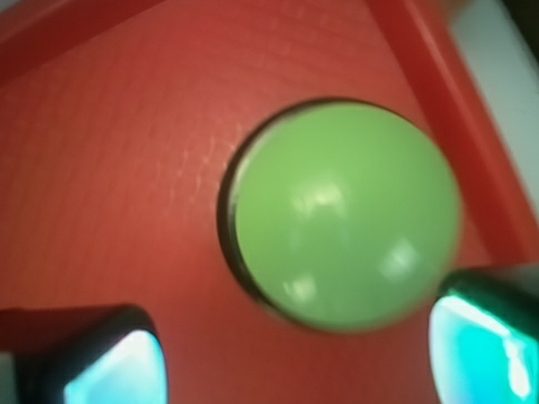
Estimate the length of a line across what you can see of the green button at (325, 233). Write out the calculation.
True size ≈ 7.4 cm
Endpoints: (270, 309), (408, 121)
Size in the image = √((408 - 270)² + (309 - 121)²) = 233 px
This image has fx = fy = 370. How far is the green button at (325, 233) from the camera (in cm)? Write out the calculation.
Depth = focal length · true size / size in the image = 370 · 7.4 / 233 = 11.8 cm
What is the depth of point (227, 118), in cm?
14.3
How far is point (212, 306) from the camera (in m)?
0.142
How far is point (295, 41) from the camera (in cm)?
14.6
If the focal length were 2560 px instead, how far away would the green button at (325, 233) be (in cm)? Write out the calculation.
Depth = focal length · true size / size in the image = 2560 · 7.4 / 233 = 81.3 cm
